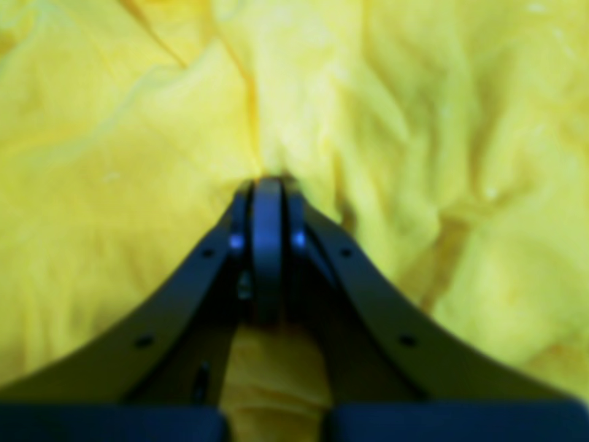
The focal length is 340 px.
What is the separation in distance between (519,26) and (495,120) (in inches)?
1.37

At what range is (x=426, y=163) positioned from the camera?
0.119 metres

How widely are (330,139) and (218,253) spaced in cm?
6.0

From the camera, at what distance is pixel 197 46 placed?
0.400ft

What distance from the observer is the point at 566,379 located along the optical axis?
0.112 m

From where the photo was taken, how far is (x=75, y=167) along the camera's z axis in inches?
4.57

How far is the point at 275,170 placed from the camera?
0.381ft

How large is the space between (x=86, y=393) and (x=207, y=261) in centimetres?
3.8

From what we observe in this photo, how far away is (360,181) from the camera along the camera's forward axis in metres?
0.118

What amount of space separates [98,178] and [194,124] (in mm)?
39

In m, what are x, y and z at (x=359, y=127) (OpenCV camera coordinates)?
(0.023, -0.033, 0.120)

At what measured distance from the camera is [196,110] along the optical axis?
0.388 feet

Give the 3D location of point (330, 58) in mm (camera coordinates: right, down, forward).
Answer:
(13, -58, 121)

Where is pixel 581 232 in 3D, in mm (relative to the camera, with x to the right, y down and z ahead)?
(95, 4, 116)

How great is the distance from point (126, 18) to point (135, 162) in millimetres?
54

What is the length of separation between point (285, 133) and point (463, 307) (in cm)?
8.2

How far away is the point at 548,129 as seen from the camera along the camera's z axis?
0.392ft

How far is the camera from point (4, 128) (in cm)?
11.4
